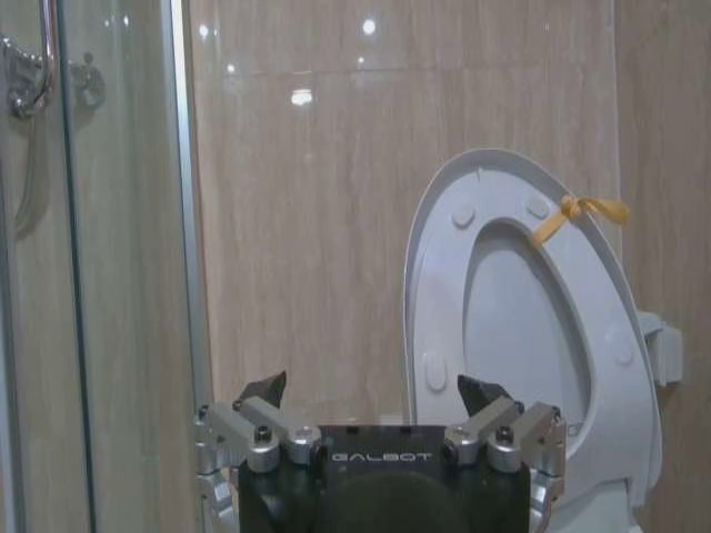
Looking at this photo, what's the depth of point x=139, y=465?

About 63.2 centimetres.

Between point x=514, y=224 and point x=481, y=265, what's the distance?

About 7.7 centimetres.

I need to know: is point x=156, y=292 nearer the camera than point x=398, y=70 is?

Yes.

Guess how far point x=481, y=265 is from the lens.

About 64.1 centimetres.

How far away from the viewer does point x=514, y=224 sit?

About 62.3 centimetres.

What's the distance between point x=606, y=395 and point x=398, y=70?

About 67.6 centimetres.

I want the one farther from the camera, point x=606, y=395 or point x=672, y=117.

Point x=672, y=117.

